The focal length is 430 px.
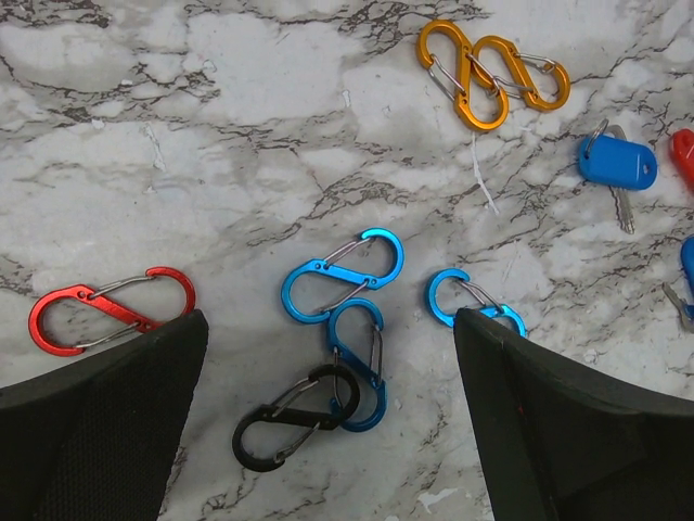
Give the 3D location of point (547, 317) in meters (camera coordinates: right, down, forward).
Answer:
(0.089, 0.023, 0.193)

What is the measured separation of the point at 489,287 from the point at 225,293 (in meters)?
0.110

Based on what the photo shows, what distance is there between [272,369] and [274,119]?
94 millimetres

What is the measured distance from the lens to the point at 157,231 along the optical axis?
0.149 metres

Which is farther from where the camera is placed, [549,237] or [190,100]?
[549,237]

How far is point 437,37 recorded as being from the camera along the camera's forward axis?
0.178m

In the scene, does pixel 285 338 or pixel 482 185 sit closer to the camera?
pixel 285 338

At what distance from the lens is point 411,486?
0.174 metres

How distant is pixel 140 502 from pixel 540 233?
17.9cm

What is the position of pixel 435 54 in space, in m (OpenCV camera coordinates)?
(0.036, -0.089, 0.178)

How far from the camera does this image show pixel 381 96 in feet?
0.562

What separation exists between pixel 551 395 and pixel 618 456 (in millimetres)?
20

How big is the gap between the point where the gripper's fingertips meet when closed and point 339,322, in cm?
1.7

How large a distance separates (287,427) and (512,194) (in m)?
0.136

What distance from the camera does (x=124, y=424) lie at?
3.67 inches

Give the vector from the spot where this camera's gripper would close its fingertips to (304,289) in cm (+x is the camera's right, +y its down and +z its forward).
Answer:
(-1.1, -1.0, 1.3)

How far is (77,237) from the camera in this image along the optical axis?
0.465 ft

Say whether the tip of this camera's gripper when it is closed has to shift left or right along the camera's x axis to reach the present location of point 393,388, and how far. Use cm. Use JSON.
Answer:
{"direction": "right", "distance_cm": 2.4}

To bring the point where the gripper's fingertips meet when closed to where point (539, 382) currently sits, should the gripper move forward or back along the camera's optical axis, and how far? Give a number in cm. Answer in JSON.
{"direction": "back", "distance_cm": 6.4}

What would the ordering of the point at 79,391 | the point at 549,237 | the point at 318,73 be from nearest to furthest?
the point at 79,391 < the point at 318,73 < the point at 549,237

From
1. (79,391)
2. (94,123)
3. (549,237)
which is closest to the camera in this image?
(79,391)

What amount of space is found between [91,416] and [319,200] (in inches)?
4.18

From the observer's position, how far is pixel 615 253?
0.668ft

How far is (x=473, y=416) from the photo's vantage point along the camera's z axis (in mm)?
129

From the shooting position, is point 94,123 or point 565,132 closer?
point 94,123

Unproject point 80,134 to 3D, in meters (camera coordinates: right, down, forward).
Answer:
(-0.091, -0.045, 0.142)

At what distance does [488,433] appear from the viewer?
0.115 m
